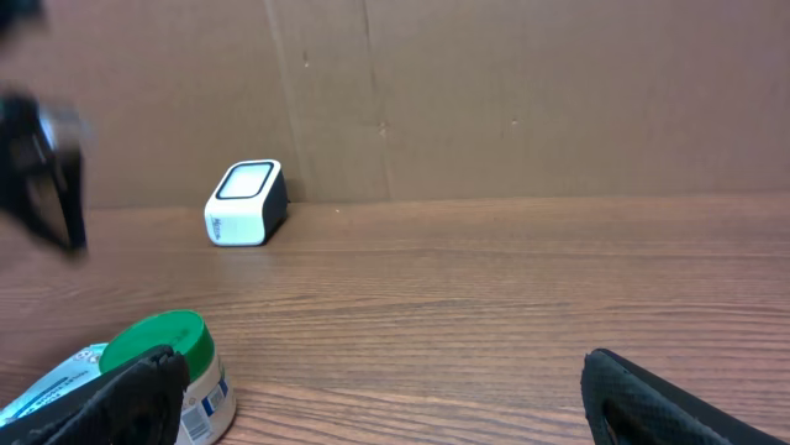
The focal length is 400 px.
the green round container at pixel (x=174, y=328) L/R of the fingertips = left
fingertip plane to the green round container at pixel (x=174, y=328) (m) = 0.149
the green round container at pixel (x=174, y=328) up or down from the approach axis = down
